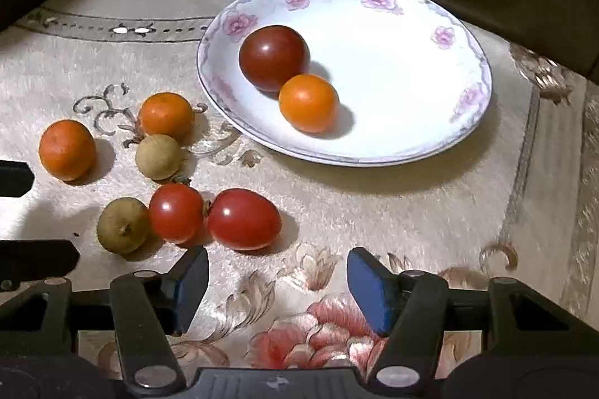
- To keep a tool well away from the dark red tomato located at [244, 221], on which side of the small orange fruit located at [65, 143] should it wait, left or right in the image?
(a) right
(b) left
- b
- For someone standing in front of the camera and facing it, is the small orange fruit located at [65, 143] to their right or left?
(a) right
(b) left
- a
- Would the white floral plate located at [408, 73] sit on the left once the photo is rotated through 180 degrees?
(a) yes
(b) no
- a
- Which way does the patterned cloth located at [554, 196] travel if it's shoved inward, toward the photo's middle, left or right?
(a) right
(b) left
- b
